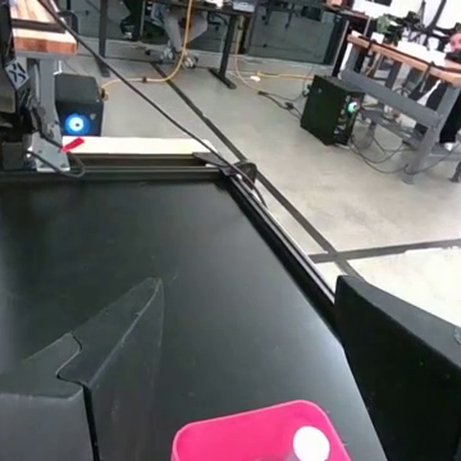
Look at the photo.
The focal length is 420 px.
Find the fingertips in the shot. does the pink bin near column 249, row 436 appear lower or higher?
lower
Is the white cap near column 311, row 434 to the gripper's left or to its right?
right
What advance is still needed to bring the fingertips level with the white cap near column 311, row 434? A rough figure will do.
roughly 14 cm
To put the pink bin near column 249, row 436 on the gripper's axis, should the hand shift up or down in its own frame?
down
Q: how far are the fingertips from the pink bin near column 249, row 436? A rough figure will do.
roughly 25 cm
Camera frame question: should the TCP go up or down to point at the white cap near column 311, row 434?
down
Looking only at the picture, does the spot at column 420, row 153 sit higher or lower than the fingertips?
higher
